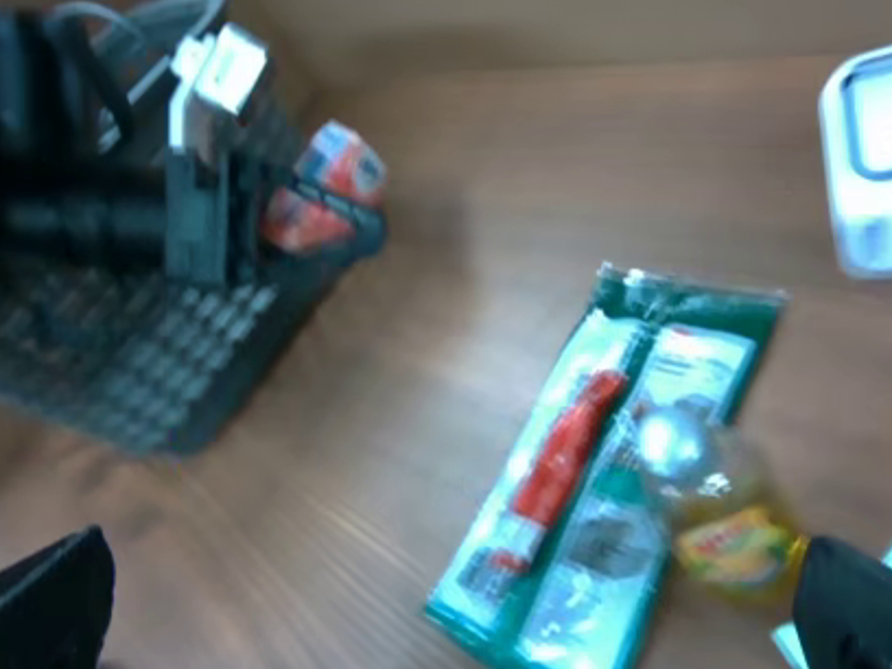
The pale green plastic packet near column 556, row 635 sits 361 mm from the gripper's fingertips.
